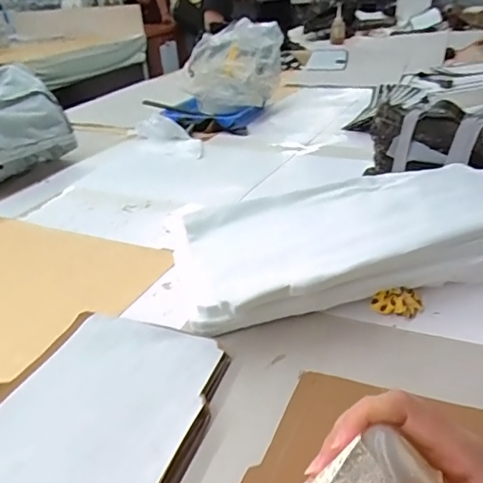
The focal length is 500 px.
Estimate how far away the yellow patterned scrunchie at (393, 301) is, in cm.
54.1
